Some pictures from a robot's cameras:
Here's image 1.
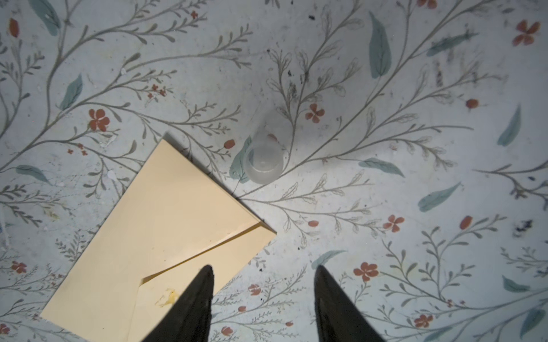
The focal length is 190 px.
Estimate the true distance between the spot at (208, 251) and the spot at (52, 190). Close to 13.3 cm.
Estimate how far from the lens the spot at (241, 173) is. About 14.4 cm from the camera.
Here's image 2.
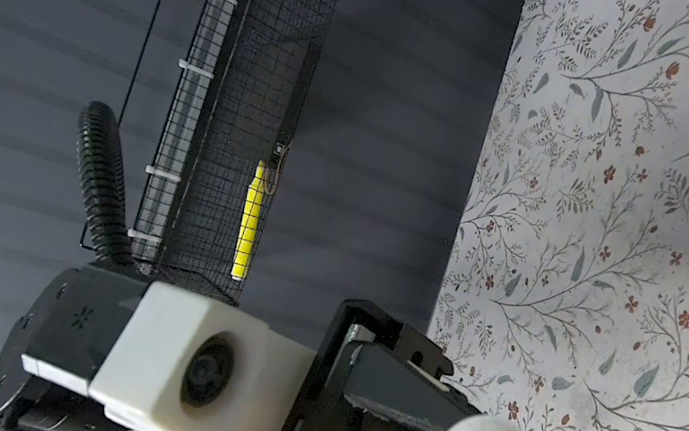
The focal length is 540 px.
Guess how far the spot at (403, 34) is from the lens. I'd estimate 81.9 cm.
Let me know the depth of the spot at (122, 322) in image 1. Around 18.8 cm.
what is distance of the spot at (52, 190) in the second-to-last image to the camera It's 15.4 cm away.
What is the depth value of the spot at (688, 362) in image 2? About 34.7 cm from the camera.
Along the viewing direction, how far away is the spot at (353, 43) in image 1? 11.8 cm.
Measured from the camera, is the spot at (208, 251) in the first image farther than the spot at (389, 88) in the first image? yes
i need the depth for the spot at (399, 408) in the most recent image Somewhere near 17.7 cm.
